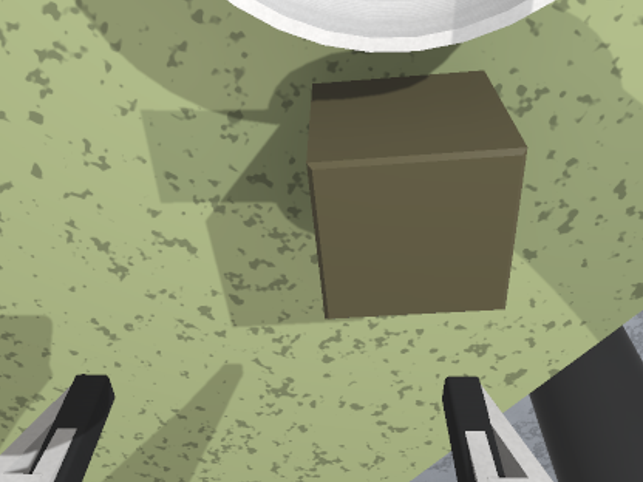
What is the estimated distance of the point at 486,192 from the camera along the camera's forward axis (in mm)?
127

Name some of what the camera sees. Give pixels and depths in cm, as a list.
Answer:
- cube (413, 193): 12.8 cm

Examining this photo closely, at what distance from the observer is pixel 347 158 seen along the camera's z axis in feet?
0.410

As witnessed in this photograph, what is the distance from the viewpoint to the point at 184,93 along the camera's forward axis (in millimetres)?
164

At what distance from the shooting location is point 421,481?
1.782 m

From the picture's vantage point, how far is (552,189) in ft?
0.593

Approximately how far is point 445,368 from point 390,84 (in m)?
0.124

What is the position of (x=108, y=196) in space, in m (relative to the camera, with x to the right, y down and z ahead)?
(-0.067, -0.014, 0.185)

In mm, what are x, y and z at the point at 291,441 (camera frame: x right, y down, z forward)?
(-14, 90, 262)

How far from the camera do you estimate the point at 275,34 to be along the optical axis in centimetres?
15.4

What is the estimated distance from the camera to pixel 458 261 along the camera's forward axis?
0.139 metres

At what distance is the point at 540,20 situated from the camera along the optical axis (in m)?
0.151
